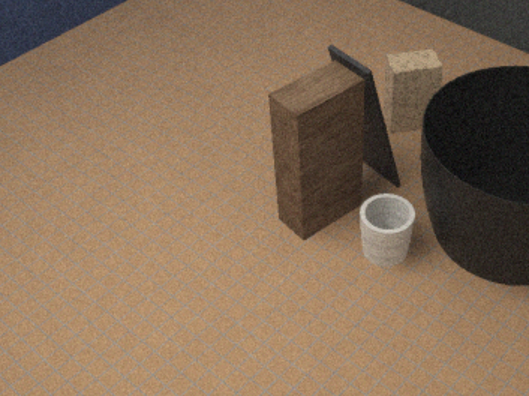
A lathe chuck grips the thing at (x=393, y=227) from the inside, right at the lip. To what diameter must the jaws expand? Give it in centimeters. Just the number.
4.6

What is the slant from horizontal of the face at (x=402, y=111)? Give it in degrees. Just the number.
90

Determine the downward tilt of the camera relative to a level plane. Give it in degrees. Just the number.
45

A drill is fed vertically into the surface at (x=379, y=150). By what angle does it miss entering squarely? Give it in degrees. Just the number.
74

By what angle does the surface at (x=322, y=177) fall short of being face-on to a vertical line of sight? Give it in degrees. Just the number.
90

